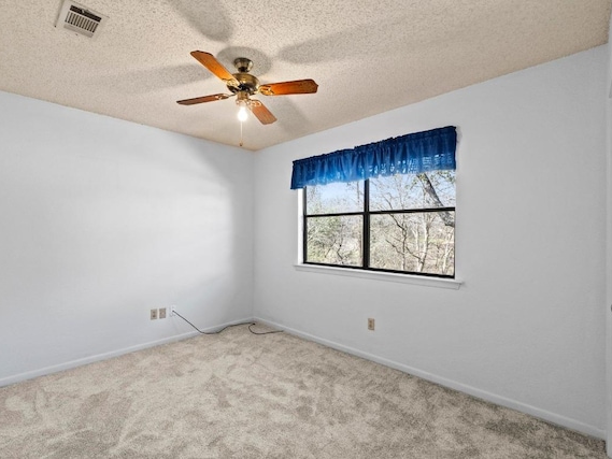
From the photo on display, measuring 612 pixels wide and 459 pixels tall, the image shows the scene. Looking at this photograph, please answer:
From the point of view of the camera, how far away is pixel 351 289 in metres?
3.36

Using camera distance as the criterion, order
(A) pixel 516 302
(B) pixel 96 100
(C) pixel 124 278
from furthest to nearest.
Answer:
(C) pixel 124 278
(B) pixel 96 100
(A) pixel 516 302

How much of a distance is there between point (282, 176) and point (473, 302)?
8.67 ft

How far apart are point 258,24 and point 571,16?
1.71 m

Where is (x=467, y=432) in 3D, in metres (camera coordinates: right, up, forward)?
(1.03, -1.30, 2.04)

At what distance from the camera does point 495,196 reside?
244cm

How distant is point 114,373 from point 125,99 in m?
2.46

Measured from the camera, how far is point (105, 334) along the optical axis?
3139 mm

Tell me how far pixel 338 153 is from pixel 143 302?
270cm

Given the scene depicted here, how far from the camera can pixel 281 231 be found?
4.15 m

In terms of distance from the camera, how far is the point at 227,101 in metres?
2.84

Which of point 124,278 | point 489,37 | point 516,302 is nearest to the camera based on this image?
point 489,37

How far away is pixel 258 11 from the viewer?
1.67 metres

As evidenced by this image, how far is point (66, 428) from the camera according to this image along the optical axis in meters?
2.01

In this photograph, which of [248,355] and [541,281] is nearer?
[541,281]

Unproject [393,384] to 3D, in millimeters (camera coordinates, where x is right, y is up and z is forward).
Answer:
(732, -1306, 2675)

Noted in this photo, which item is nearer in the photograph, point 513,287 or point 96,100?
point 513,287

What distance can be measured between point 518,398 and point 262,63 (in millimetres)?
2993

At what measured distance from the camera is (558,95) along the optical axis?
7.10ft

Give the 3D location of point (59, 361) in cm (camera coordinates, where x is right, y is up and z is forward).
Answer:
(-227, -122, 284)

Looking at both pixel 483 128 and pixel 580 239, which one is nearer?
pixel 580 239

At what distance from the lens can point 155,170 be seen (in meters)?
3.53

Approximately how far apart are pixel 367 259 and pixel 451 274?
0.85 meters
